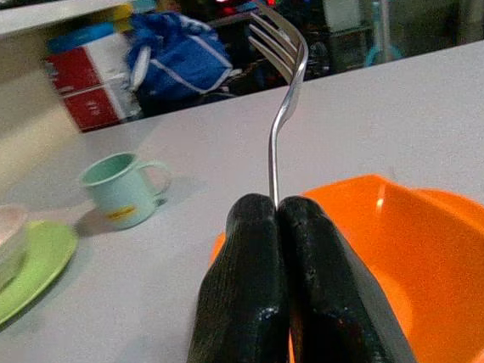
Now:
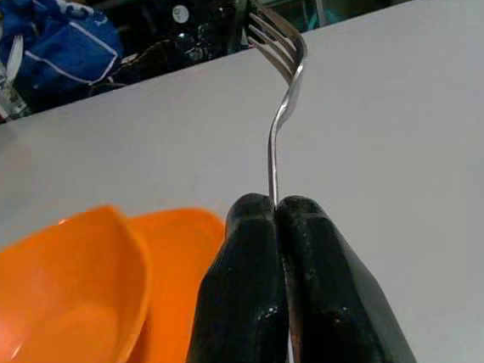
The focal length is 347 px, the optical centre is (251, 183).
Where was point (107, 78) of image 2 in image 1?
[221, 88]
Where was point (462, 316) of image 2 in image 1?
out of view
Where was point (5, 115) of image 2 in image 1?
[123, 117]
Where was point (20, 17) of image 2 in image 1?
[150, 30]
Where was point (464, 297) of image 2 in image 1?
out of view
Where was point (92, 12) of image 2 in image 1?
[207, 28]
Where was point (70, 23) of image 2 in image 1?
[191, 37]
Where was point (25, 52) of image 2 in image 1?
[152, 60]
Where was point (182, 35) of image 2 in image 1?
hidden
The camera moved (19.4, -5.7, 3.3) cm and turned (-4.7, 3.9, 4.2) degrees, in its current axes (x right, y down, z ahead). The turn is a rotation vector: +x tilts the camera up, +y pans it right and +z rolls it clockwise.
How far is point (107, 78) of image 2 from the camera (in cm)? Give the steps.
In image 1: (221, 88)
Lens distortion: small
Without the rotation = (221, 88) rotated by (4.7, -3.9, -4.2) degrees = (188, 59)
Parallax in x = 188 - 107 = 81 px
Pixels from centre = 188 - 251 = -63 px
Depth = (focal length * move right - pixels from centre * move ahead) / parallax = (347 * 19.4 - (-63) * 3.3) / 81 = (6731.8 - (-207.9)) / 81 = 6939.7 / 81 = 85.7 cm
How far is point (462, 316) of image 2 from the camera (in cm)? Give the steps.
In image 1: out of view, so can't triangulate
Estimated depth ~ 18.3 cm
